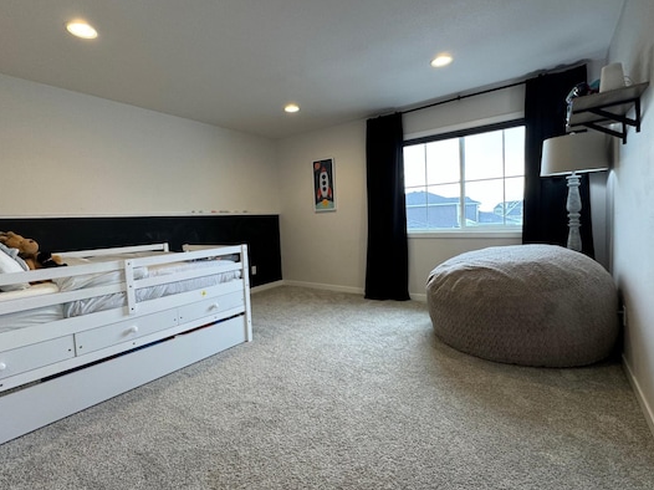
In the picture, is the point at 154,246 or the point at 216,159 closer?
the point at 154,246

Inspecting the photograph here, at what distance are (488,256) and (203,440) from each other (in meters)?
2.13

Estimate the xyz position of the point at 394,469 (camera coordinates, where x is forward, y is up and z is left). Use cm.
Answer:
(130, -87, -26)

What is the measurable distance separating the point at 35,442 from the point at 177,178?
270 centimetres

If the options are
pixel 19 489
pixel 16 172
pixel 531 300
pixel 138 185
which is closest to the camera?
pixel 19 489

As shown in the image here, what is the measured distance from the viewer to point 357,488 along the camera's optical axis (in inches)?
47.7

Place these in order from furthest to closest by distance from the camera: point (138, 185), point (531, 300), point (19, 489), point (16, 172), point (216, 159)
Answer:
point (216, 159)
point (138, 185)
point (16, 172)
point (531, 300)
point (19, 489)

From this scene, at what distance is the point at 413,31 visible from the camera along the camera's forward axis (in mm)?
2146

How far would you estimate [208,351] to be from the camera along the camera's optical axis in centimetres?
237

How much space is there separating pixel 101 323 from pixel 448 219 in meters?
3.29

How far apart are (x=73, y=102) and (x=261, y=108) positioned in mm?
1689

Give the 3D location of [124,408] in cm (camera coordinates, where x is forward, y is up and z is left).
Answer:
(174, -88, 110)

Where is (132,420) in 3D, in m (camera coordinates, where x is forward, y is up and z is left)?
(1.63, -0.89, 0.99)

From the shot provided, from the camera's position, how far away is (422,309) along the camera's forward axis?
3500 mm

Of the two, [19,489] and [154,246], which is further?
[154,246]

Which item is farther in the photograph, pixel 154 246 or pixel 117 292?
pixel 154 246

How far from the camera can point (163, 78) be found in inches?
102

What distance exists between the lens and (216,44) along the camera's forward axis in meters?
2.13

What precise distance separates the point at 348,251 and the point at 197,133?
2.36 m

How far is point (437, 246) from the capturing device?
3.68 m

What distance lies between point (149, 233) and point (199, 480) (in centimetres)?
271

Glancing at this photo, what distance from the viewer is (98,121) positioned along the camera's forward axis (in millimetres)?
2904

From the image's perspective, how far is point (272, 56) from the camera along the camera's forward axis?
2351 mm
